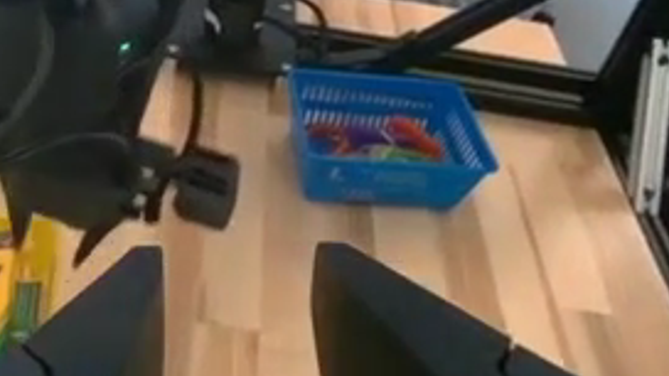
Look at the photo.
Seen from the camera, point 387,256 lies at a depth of 63 cm.
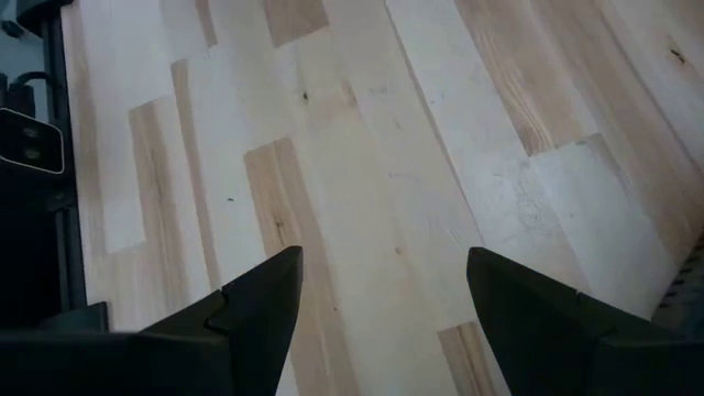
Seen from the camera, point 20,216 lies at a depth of 27 cm.
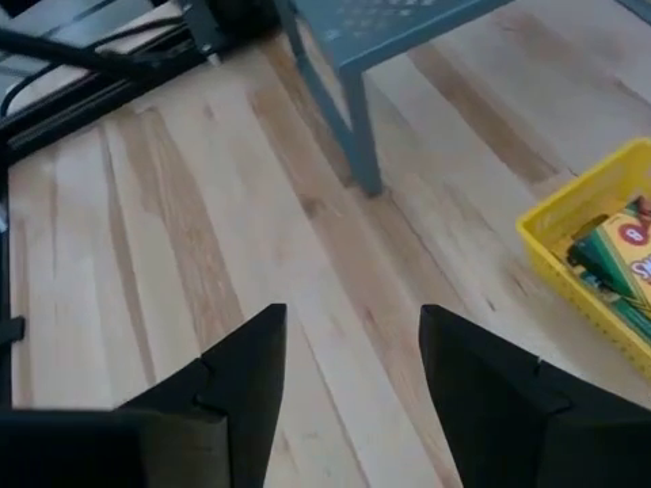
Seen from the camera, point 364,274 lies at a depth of 37 cm.
